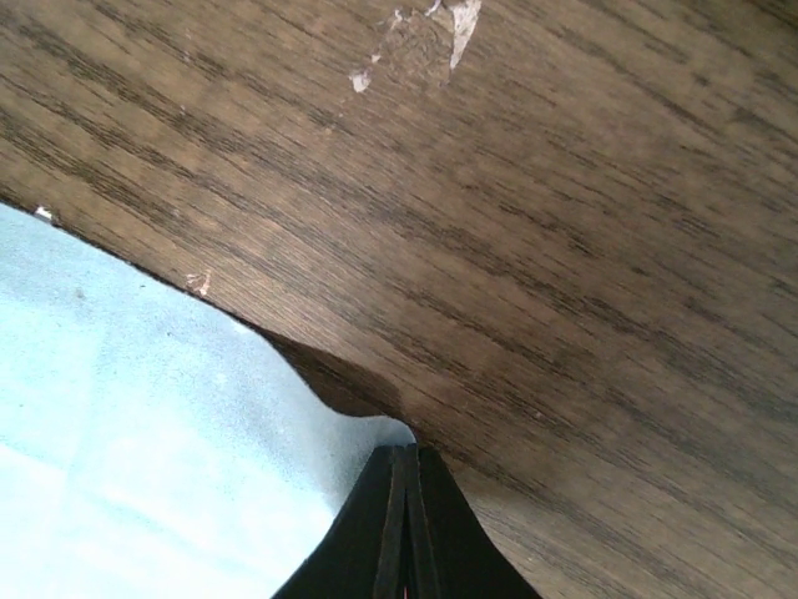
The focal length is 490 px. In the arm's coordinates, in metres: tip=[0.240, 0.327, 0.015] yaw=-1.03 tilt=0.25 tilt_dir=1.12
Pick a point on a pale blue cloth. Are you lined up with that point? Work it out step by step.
Pale blue cloth: at (176, 467)
Spot straight below the gripper: (405, 472)
Offset right in the picture: about -0.048 m
Offset up in the picture: about -0.003 m
Picture right, in the arm's axes = (cos(yaw), sin(yaw)) = (cos(-1.03), sin(-1.03)) = (0.515, -0.857)
Picture up, in the arm's axes = (-sin(yaw), cos(yaw)) = (0.857, 0.515)
Move = offset right * picture right + offset up * picture up = -0.048 * (0.515, -0.857) + (-0.003) * (0.857, 0.515) = (-0.027, 0.040) m
New position = tip + move = (0.240, 0.327) + (-0.027, 0.040) = (0.213, 0.367) m
Distance to move = sqrt((-0.027)^2 + 0.040^2) = 0.048 m
Lined up (within 0.02 m)? 0.048 >= 0.02, so no
